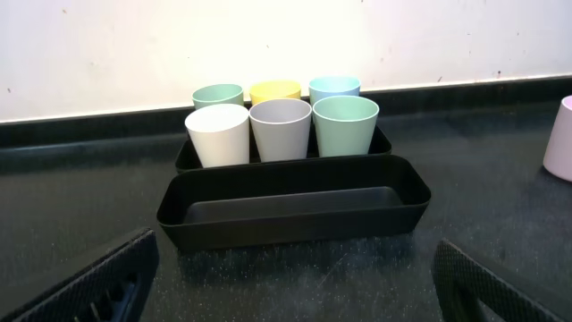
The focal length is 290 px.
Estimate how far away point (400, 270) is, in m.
0.253
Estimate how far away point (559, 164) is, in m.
0.337
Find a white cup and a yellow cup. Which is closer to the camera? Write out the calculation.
White cup: at (223, 147), depth ≈ 32.9 cm
Yellow cup: at (266, 90), depth ≈ 40.9 cm
Compare the depths: 32.9 < 40.9
Answer: white cup
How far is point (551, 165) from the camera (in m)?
0.347
